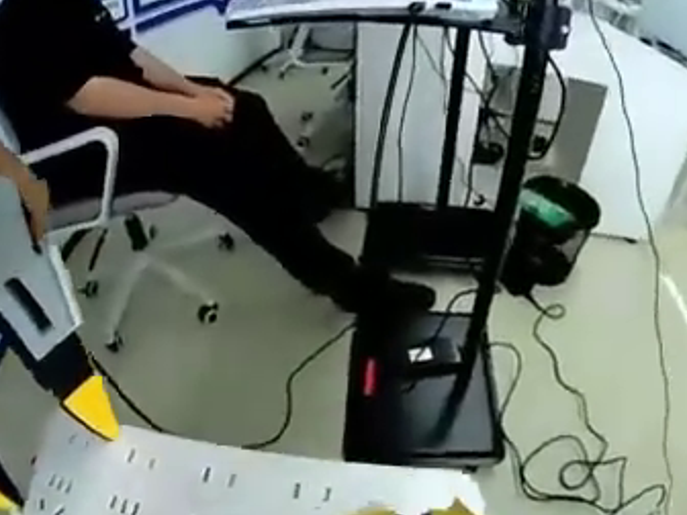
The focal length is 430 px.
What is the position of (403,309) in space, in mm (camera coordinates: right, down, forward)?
(168, 146, 1192)

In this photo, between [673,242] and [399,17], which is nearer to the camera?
[399,17]

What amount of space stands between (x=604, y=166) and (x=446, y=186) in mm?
645

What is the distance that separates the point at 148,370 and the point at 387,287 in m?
0.745

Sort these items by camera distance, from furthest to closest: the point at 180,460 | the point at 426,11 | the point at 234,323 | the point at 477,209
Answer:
the point at 477,209 → the point at 234,323 → the point at 426,11 → the point at 180,460

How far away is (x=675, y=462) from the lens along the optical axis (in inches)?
30.59

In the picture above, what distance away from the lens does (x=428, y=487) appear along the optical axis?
15.7 centimetres

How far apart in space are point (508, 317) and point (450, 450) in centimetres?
51.0

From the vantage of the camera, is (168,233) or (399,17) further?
(168,233)

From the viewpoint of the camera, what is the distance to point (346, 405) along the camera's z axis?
1.029 meters

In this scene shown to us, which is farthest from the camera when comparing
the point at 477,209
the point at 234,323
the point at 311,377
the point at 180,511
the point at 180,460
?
the point at 477,209

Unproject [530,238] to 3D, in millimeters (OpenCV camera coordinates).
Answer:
(568, -71, 1235)

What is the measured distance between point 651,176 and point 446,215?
81.6 cm

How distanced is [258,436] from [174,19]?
229.8cm

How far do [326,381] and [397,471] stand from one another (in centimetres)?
96.9

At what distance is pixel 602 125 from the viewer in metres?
1.240

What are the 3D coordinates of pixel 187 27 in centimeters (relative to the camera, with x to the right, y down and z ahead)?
(-99.7, -142.3, 225.7)

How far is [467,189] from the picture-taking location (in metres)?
1.554

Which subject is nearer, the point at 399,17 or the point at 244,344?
the point at 399,17

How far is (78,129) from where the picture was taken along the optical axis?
79.3cm

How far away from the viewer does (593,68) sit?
3.775 feet

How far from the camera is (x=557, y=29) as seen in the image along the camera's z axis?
440 millimetres

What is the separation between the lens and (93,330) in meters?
1.289
